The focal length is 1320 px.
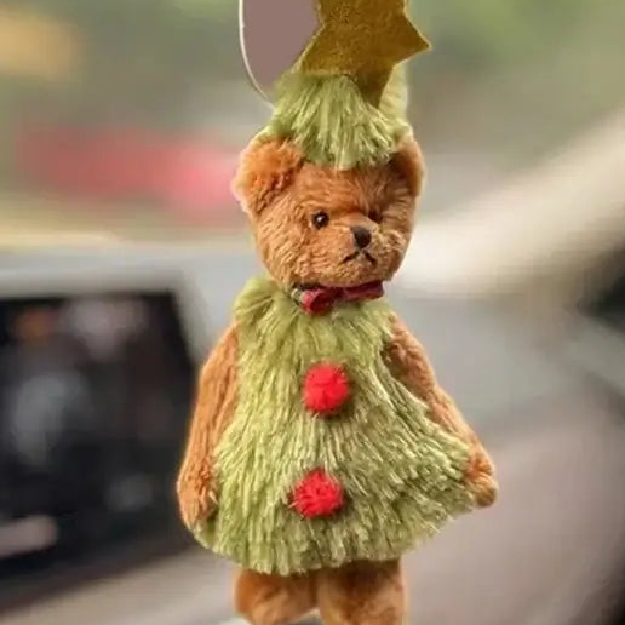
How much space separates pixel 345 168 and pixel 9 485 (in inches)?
18.7

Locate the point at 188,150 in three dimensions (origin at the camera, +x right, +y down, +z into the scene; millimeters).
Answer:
(-85, -111, 914)

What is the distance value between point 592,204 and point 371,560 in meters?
1.04

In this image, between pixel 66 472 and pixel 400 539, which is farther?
pixel 66 472

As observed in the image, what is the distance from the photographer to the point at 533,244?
1.33 m

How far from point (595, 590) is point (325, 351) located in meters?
0.80

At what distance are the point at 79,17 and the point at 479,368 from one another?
38 centimetres

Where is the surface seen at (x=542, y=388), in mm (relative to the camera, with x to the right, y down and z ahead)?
(204, 67, 1175)

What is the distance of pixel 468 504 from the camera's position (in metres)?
0.34

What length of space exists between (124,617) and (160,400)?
0.47ft

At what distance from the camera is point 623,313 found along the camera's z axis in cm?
140

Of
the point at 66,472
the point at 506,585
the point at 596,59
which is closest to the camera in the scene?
the point at 66,472

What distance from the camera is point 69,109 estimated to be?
977 mm

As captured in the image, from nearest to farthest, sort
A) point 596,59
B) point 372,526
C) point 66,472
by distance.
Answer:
point 372,526, point 66,472, point 596,59

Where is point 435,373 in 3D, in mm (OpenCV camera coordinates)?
(34, 17, 362)

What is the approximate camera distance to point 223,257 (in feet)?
2.33

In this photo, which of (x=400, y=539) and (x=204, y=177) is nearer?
(x=400, y=539)

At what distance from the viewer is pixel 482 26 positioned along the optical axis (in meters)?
0.96

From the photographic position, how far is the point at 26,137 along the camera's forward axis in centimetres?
95

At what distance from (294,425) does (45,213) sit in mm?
615

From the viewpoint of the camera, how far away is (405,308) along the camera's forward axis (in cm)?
46

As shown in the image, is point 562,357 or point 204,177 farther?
point 562,357

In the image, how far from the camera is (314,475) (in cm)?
32
